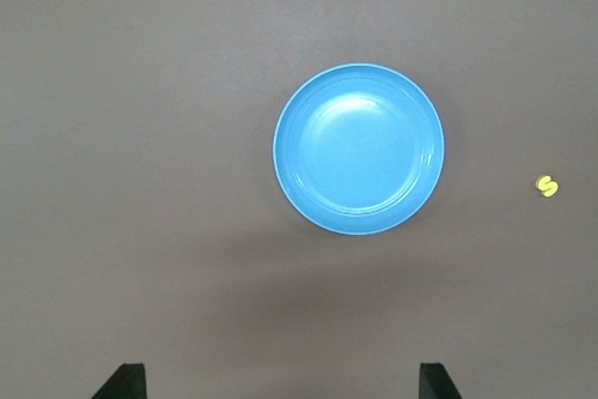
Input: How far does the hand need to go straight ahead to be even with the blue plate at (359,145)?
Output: 39.9 centimetres
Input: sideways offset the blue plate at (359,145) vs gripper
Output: right by 6.4 centimetres
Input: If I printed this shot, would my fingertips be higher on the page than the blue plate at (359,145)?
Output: no
